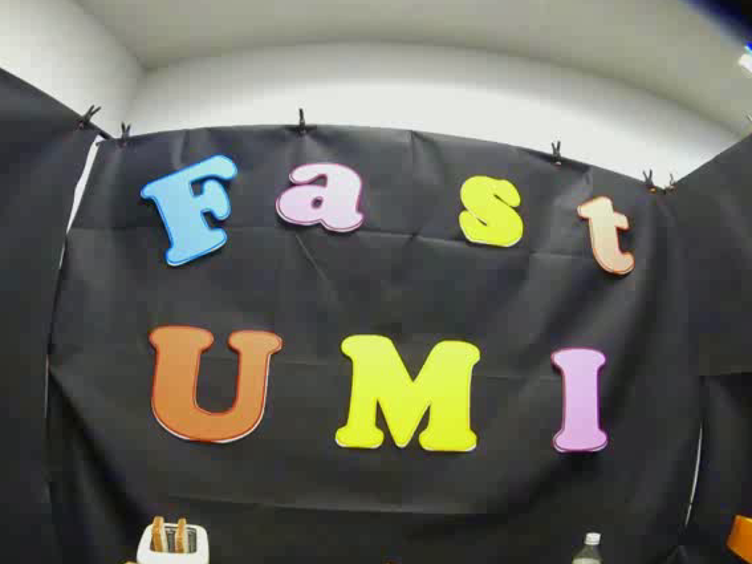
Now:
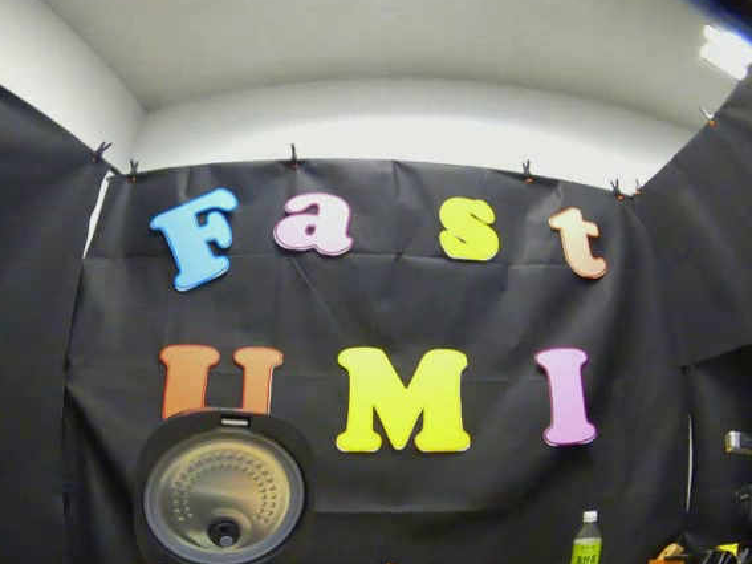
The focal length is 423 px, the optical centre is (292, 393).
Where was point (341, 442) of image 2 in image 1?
[341, 437]
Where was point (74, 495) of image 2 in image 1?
[62, 486]
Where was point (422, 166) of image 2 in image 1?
[443, 139]
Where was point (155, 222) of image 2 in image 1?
[147, 190]
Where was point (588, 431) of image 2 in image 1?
[599, 439]
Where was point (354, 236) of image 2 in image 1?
[365, 213]
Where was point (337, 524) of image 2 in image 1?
[334, 524]
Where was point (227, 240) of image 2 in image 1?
[224, 212]
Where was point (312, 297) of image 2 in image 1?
[316, 277]
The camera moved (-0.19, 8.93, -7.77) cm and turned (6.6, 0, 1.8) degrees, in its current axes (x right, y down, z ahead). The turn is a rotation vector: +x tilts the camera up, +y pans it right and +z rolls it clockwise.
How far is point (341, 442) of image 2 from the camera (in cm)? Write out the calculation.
Match in image 1: (341, 437)
Lens distortion: small
With the camera's turn undone = (341, 437) rotated by (-6.6, 0, -1.8) degrees = (344, 485)
Parallax in y = 485 − 442 = 43 px
Pixels from centre = 485 − 393 = 92 px
Depth = (focal length × move down − pixels from centre × move ahead) ÷ parallax = (423 × 8.93 − 92 × (-7.77)) ÷ 43 = (3777.39 − (-714.84)) ÷ 43 = 4492.23 ÷ 43 = 104.5 cm
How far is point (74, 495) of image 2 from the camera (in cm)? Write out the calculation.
Match in image 1: (62, 486)
Lens distortion: too large to triangulate
Depth ≈ 99.9 cm
